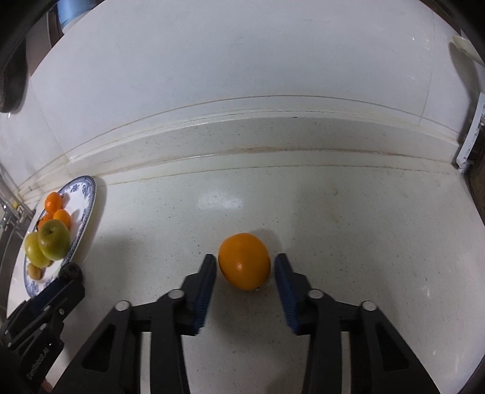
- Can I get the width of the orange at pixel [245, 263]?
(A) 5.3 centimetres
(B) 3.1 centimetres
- B
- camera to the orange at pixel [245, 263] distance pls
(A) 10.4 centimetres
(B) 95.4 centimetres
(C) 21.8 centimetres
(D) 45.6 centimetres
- A
